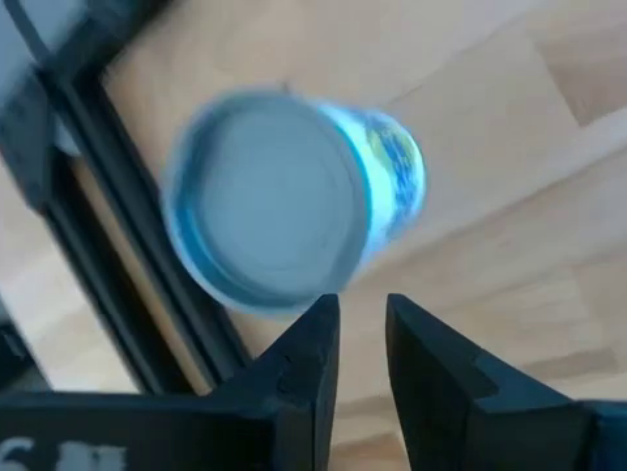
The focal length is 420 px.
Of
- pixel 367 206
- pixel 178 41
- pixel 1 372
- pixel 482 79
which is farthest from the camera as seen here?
pixel 1 372

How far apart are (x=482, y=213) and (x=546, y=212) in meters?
0.024

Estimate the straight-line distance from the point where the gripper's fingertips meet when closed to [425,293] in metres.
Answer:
0.091

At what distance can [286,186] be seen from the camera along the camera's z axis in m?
0.119

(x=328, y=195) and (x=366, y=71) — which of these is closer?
(x=328, y=195)

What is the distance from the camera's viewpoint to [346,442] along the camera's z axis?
229mm

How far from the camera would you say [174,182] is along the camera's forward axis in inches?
5.13

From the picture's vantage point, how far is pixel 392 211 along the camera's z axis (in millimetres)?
133

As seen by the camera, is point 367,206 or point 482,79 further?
point 482,79

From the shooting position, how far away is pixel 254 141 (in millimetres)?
120

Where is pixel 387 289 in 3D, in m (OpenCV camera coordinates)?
(0.035, 0.026, 0.198)

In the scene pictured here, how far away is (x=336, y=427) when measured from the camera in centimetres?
23.0

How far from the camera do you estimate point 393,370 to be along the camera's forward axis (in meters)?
0.094

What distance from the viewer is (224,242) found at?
132mm

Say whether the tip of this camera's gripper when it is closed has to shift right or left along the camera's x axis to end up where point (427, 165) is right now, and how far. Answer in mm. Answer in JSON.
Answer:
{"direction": "right", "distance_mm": 36}

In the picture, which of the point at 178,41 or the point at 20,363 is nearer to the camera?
the point at 178,41

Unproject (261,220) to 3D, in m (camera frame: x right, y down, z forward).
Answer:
(-0.015, -0.004, 0.125)

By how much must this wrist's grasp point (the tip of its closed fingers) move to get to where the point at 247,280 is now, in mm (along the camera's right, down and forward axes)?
(-33, -6, 23)

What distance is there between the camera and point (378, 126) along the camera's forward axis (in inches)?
5.66

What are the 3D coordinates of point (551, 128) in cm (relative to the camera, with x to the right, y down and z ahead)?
(8.9, -4.0, 15.5)

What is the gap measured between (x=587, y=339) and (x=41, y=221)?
325 mm

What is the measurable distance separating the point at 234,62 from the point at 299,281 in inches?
5.11

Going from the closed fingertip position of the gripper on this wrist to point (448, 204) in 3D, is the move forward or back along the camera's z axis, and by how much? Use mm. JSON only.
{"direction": "forward", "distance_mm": 68}

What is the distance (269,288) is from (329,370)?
6.2cm

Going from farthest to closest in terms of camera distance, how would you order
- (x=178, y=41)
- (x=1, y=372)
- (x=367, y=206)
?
(x=1, y=372) → (x=178, y=41) → (x=367, y=206)

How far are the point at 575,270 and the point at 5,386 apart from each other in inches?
86.16

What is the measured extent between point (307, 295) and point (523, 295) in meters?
0.102
